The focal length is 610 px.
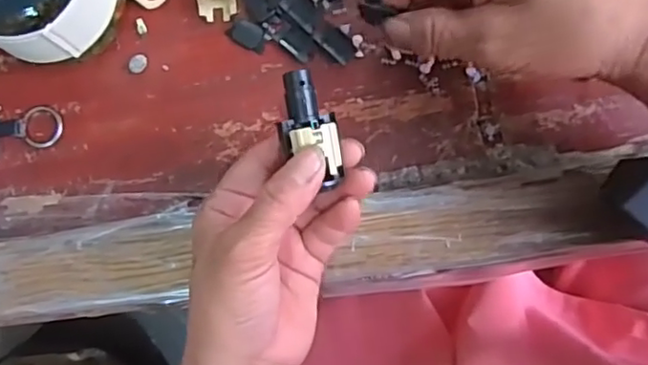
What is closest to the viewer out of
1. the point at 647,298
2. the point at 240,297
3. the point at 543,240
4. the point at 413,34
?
the point at 240,297

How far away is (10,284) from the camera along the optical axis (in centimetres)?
32.0

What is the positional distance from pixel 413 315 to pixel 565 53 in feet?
0.681

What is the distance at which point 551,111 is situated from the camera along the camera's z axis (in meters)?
0.341

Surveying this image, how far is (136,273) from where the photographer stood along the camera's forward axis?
32.2 cm

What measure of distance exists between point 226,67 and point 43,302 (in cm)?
16.7

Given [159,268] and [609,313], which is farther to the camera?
[609,313]

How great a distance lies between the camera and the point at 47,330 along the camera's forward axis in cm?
95.0

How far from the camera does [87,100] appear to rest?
0.344 metres

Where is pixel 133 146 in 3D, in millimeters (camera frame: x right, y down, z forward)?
(-110, -20, 341)

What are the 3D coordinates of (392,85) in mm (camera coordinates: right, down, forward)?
(35, -52, 343)

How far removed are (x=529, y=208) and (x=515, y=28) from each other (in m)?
0.102

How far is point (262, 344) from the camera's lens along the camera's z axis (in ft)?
0.841

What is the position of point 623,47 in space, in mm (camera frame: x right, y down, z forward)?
(111, -50, 248)

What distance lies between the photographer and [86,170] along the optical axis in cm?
34.0

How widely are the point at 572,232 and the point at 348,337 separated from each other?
159mm

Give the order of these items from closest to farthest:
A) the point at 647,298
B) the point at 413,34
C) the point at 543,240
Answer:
the point at 413,34, the point at 543,240, the point at 647,298

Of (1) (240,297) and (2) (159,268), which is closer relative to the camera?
(1) (240,297)

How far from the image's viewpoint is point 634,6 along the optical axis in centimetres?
24.5

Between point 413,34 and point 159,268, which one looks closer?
point 413,34

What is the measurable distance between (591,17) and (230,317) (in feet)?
0.592

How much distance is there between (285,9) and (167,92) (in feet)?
0.264

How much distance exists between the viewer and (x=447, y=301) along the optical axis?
43.0cm
